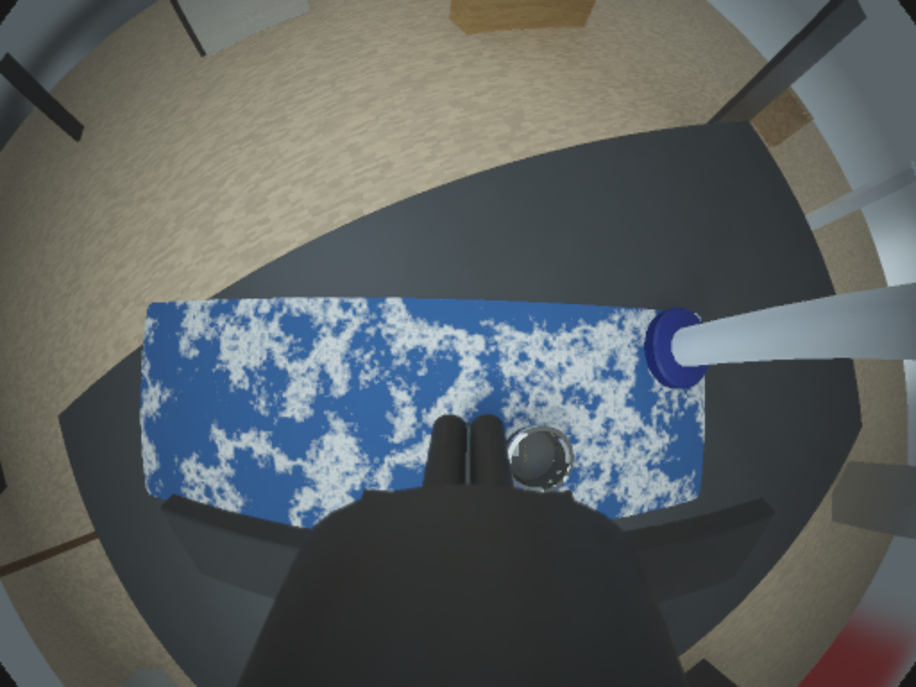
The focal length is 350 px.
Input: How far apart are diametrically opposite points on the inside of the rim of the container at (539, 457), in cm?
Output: 5 centimeters
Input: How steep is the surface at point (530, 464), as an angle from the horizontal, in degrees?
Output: 0 deg
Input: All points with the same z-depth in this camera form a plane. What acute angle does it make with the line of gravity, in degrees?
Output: 81 deg
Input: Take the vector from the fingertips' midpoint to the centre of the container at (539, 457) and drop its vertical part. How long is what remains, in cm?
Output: 10 centimeters
